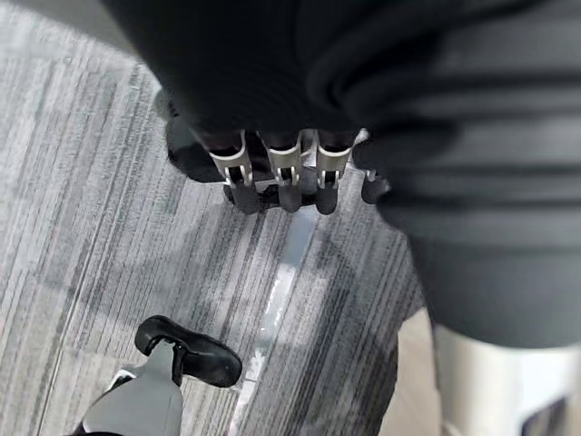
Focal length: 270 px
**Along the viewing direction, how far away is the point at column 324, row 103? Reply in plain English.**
The estimated depth of the point at column 324, row 103 from the camera is 6.9 centimeters.

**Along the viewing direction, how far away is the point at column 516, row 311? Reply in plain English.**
The estimated depth of the point at column 516, row 311 from the camera is 6.1 centimeters.

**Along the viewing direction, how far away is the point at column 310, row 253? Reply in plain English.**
The estimated depth of the point at column 310, row 253 from the camera is 51.9 centimeters.

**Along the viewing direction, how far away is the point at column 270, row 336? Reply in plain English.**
The estimated depth of the point at column 270, row 336 from the camera is 52.3 centimeters.

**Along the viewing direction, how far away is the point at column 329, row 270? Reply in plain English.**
The estimated depth of the point at column 329, row 270 from the camera is 52.2 centimeters.

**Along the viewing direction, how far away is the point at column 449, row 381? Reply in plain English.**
The estimated depth of the point at column 449, row 381 from the camera is 7.5 centimeters.

